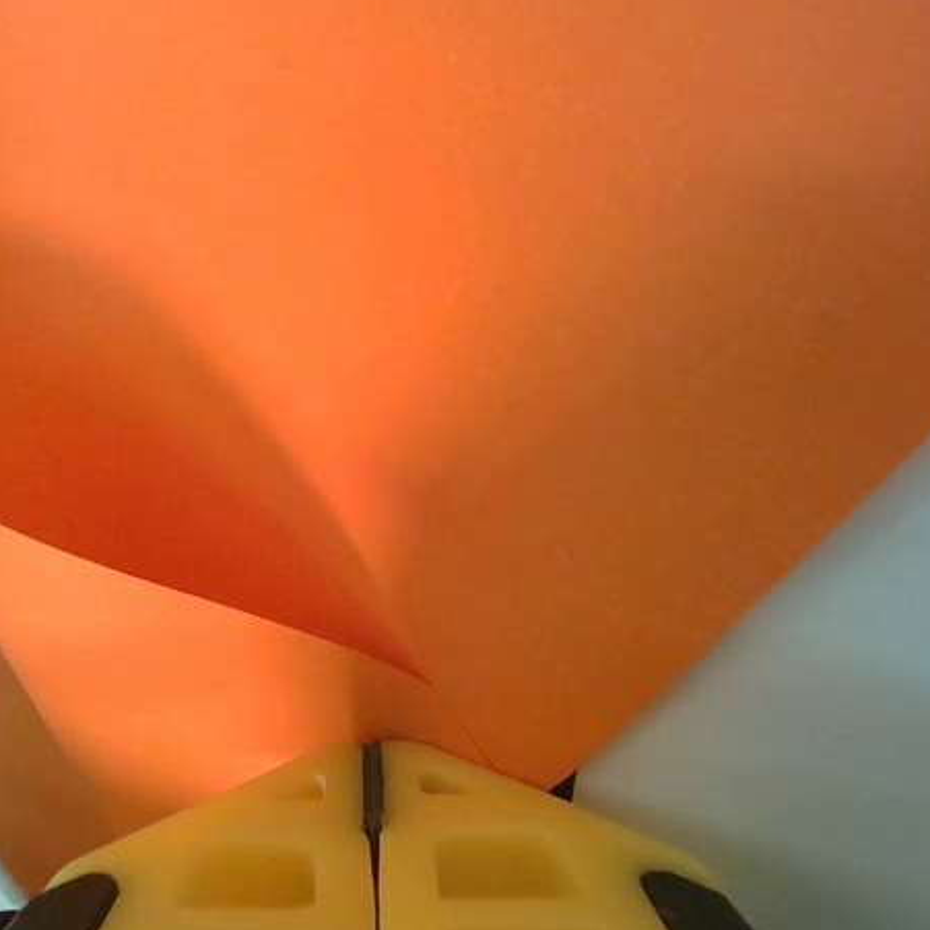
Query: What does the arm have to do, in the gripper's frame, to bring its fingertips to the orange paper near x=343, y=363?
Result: left by 0.4 cm, then up by 4.7 cm, then forward by 1.0 cm
